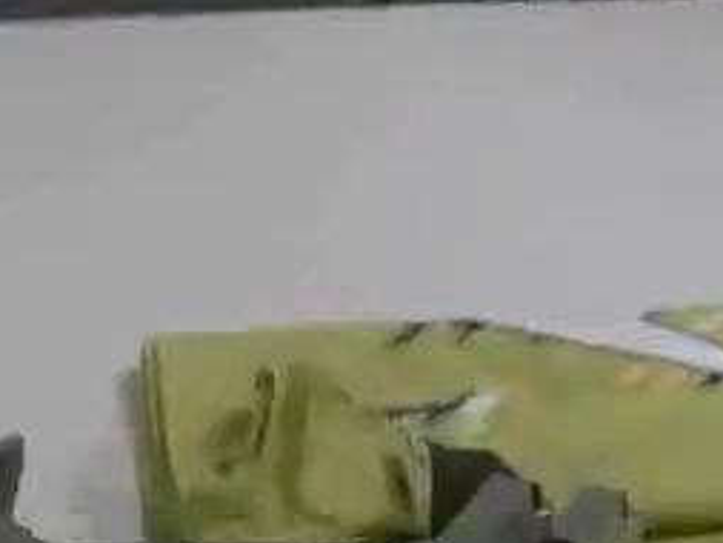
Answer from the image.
Q1. Which lies at the greater depth: the surface at column 124, row 441 or the surface at column 424, row 264?
A1. the surface at column 424, row 264

Q2. which one is more distant the surface at column 58, row 501 or the surface at column 350, row 252
A2. the surface at column 350, row 252

Q3. Quick one: depth of the surface at column 472, row 161? A rough figure will do.
A3. about 40 centimeters

Q4. is the surface at column 635, row 390 further away than 10 centimeters from cam
A4. yes

Q5. What depth does the camera see the surface at column 410, row 418 at? A rough figure will do.
A5. about 25 centimeters

